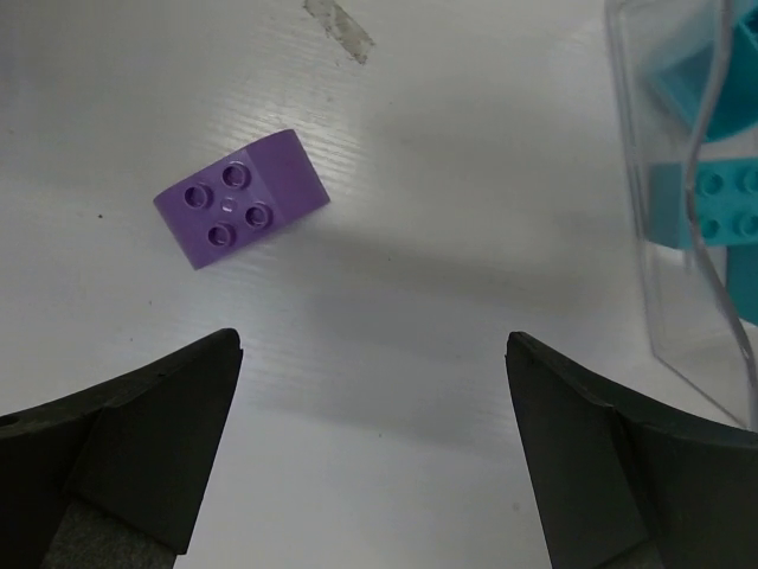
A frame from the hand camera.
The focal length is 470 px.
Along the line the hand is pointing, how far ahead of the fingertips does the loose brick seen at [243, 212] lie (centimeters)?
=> approx. 4.6 cm
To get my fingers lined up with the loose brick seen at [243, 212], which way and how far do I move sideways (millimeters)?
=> 48 mm to the left
